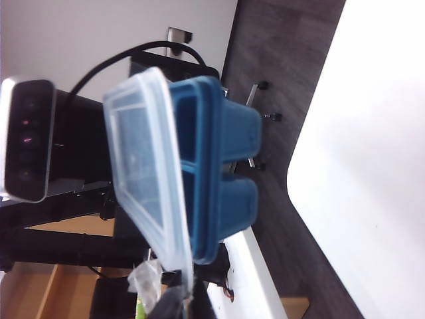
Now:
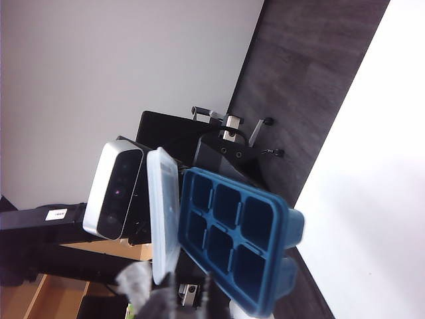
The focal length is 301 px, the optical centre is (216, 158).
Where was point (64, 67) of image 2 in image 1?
[45, 51]
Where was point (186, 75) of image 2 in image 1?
hidden
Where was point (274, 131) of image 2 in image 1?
[270, 95]
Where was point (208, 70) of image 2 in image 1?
[195, 38]
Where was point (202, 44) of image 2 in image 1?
[186, 11]
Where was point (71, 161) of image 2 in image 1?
hidden
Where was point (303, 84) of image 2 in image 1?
[295, 40]
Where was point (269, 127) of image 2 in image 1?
[264, 92]
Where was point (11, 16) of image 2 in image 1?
out of view
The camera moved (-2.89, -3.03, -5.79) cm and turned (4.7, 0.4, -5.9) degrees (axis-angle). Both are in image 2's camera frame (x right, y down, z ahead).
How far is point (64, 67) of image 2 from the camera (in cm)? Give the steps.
Same point in image 1: (45, 51)
Lens distortion: small
Corrected for the turn = (45, 51) rotated by (-4.7, -0.4, 5.9) degrees = (57, 61)
Parallax in x = 57 - 64 = -7 px, too small to triangulate
Depth by eye: about 255.2 cm
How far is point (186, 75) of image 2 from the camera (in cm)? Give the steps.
Same point in image 1: hidden, so can't triangulate
Depth by eye: about 280.1 cm
